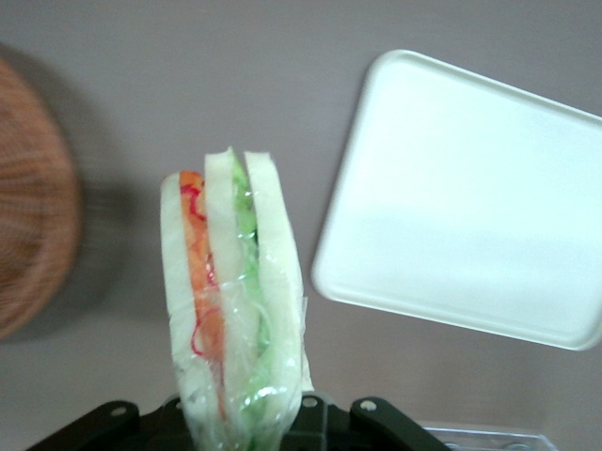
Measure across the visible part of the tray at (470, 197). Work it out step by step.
Actual size ~ 27.4 cm
Edge pixels: (452, 324), (503, 83)
Size in the image = sqrt((503 - 452)**2 + (324 - 83)**2) = 246 px
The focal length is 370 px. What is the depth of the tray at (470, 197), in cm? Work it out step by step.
Distance = focal length * actual size / size in the image = 370 * 27.4 / 246 = 41.2 cm
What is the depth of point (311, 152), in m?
0.378
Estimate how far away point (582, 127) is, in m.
0.401
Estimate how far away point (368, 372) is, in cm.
43.8
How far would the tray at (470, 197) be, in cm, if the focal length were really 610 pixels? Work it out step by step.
Distance = focal length * actual size / size in the image = 610 * 27.4 / 246 = 67.9 cm
